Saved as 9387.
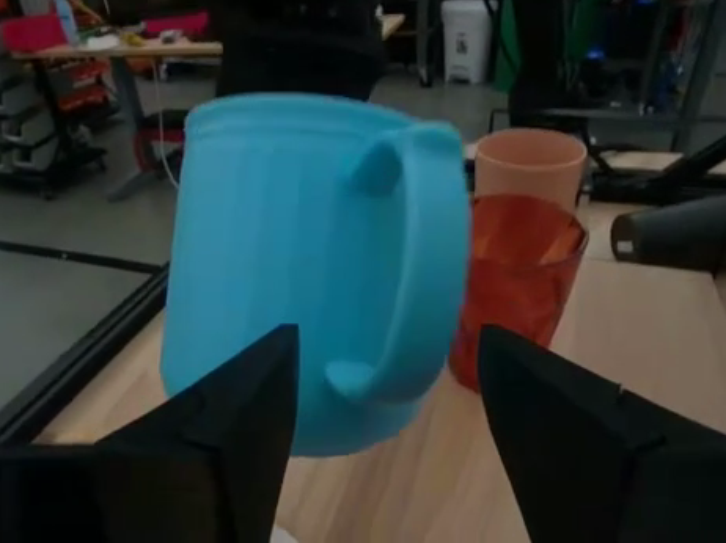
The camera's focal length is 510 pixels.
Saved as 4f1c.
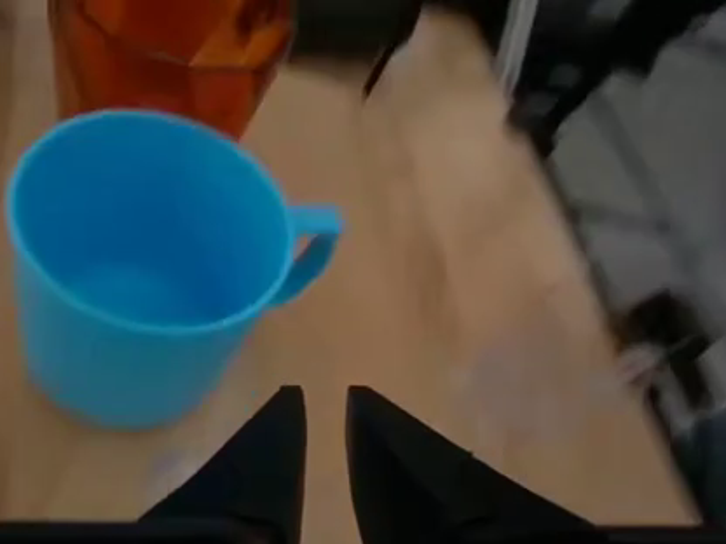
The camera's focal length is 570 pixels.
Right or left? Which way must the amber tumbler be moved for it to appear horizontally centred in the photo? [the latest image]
Right
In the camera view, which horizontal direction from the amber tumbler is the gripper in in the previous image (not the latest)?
Left
